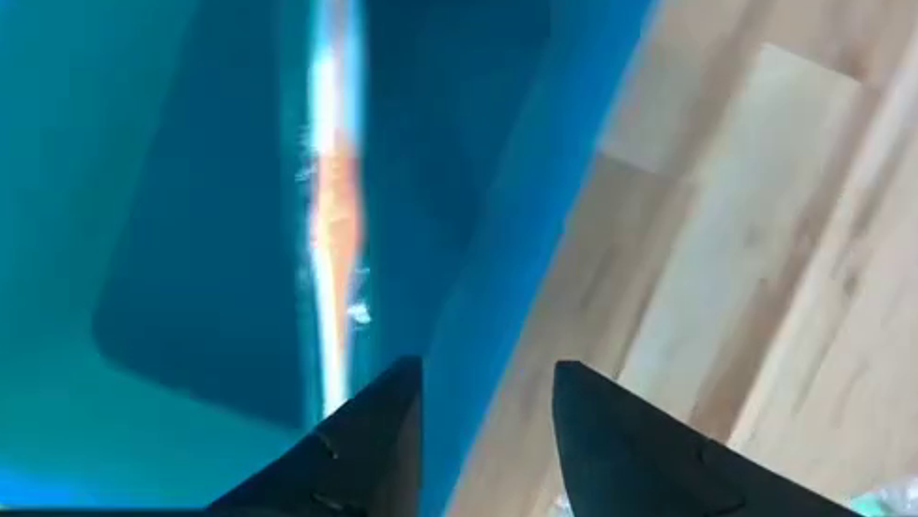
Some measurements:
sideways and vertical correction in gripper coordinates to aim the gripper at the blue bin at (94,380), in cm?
left 11.7 / down 3.5
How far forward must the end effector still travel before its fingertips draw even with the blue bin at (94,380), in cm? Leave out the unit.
7.1
